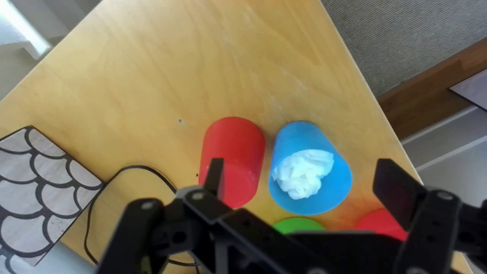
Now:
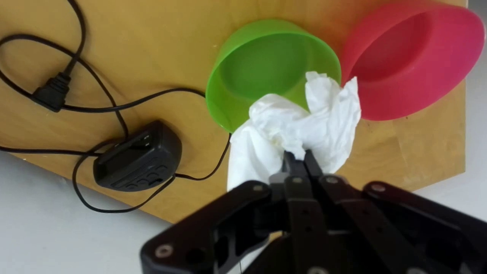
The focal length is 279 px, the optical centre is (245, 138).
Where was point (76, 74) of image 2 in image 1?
hidden
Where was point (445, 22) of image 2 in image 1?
hidden
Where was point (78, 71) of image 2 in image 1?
hidden
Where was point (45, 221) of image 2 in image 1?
out of view
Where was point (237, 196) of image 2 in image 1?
on the gripper
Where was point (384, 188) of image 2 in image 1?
on the gripper
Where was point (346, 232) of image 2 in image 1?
on the gripper
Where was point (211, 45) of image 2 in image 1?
hidden
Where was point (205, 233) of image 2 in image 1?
on the gripper
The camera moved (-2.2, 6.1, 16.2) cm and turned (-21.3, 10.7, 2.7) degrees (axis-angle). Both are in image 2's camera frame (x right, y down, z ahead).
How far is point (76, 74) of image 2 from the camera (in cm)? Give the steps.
Same point in image 1: hidden, so can't triangulate
Depth by eye ≈ 25.4 cm
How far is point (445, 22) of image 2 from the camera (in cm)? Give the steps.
Same point in image 1: hidden, so can't triangulate
Depth by eye ≈ 24.5 cm
